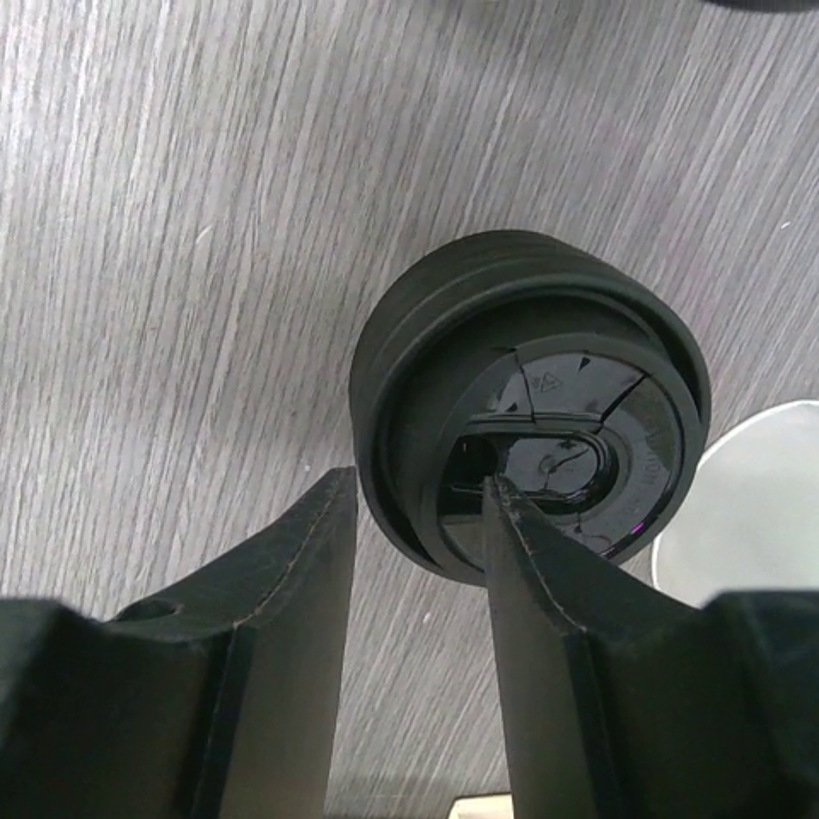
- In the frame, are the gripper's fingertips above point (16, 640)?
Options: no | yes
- yes
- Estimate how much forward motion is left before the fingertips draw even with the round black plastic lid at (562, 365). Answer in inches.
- 0.6 in
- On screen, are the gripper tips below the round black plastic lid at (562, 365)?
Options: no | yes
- yes
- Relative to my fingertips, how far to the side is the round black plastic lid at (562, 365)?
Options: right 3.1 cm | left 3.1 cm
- right 3.1 cm
